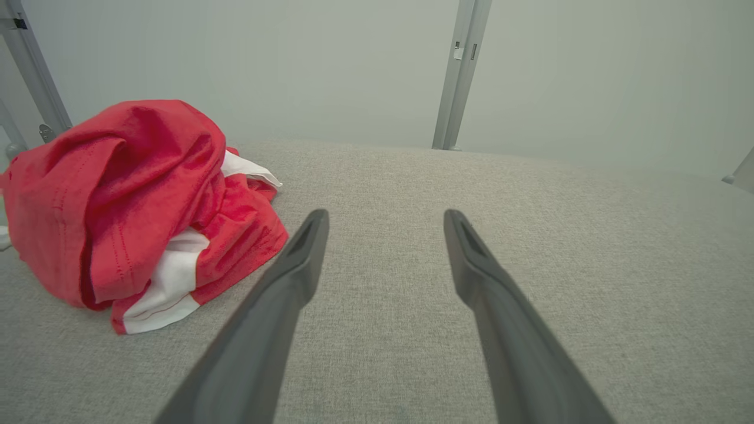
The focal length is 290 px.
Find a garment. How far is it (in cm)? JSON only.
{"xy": [129, 199], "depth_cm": 18.0}
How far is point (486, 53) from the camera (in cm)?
67.8
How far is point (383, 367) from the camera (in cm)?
18.2
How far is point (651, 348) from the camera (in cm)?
20.1
